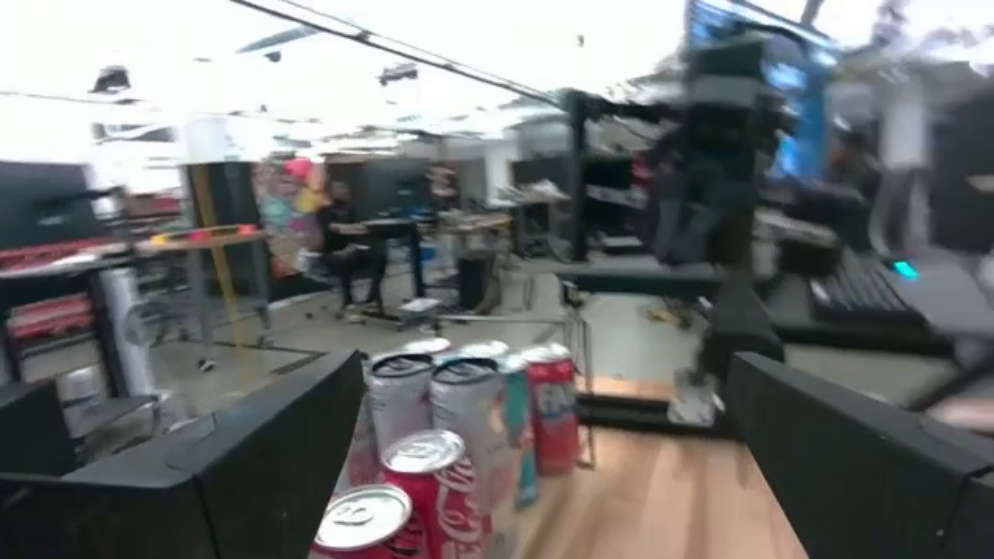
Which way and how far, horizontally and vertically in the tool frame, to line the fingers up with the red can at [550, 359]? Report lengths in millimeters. right by 37 mm, down by 185 mm
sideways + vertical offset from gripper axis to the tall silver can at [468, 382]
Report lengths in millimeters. left by 35 mm, down by 139 mm
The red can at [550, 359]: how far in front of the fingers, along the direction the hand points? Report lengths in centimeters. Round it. roughly 35 cm
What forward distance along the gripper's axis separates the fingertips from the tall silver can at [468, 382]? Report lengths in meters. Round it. roughly 0.23 m
